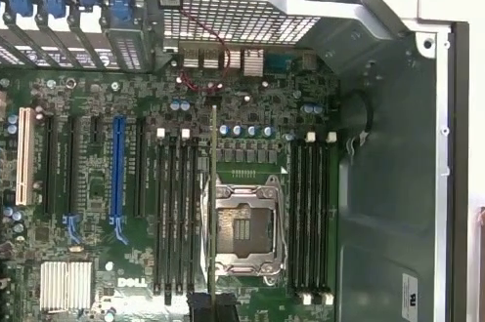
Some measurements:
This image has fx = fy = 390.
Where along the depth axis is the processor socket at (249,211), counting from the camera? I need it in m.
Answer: Depth: 0.356 m.
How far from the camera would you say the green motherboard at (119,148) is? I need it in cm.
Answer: Looks like 34.4 cm.
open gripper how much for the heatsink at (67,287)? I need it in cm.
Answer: Something like 4.5 cm.
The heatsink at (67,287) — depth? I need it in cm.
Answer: I'd estimate 34.0 cm.
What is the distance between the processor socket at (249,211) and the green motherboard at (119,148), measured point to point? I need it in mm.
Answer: Looks like 131 mm.
